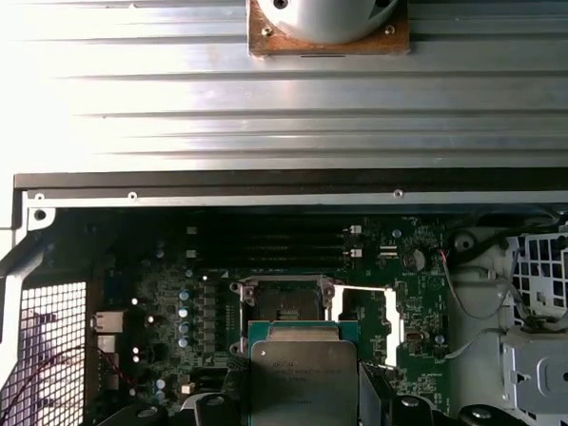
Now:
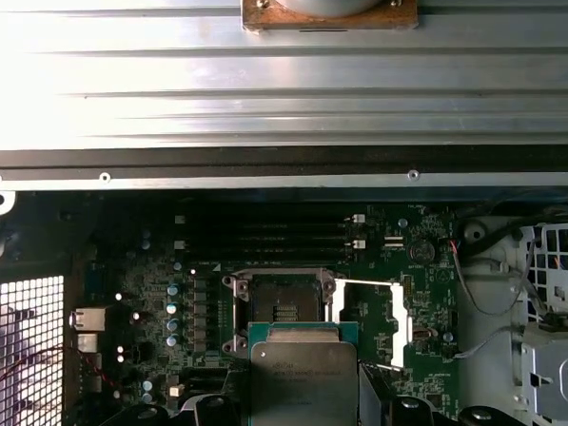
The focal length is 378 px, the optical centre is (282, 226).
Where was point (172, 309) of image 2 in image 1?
[184, 313]
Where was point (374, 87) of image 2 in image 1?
[370, 107]
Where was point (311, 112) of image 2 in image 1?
[312, 131]
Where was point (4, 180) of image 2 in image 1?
[46, 198]
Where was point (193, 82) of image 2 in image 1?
[203, 103]
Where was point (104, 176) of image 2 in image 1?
[131, 195]
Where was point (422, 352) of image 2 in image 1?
[415, 353]
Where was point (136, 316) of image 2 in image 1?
[151, 319]
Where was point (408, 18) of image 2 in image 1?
[401, 45]
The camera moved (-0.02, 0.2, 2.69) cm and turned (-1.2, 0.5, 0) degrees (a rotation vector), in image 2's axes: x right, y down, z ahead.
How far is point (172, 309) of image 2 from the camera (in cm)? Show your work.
In image 1: (184, 313)
Lens distortion: small
Corrected for the turn = (184, 313) rotated by (1.2, -0.5, 0) degrees = (181, 305)
Shift in x = 181 - 172 = 9 px, too small to triangulate
Depth ≈ 30.3 cm
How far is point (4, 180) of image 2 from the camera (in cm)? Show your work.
In image 1: (46, 198)
Lens distortion: small
Corrected for the turn = (46, 198) rotated by (1.2, -0.5, 0) degrees = (41, 190)
Shift in x = 41 - 4 = 37 px
Pixels from centre = 41 - 282 = -241 px
Depth = (focal length · move right - pixels from centre · move ahead) / shift = (378 · (-0.02) - (-241) · 2.69) / 37 = (-7.56 - (-648.29)) / 37 = 640.73 / 37 = 17.3 cm
